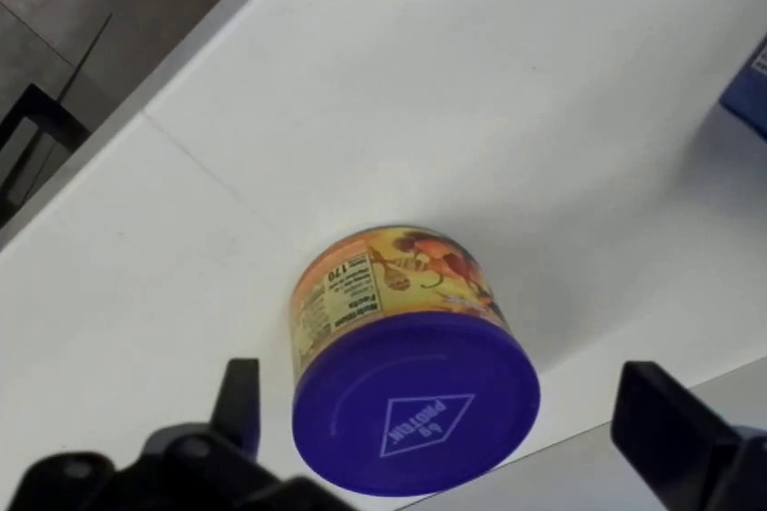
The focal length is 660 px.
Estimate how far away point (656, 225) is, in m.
0.264
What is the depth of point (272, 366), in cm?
29.8
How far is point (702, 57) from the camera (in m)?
0.222
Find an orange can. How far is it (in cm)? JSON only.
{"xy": [414, 357], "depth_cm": 21.8}
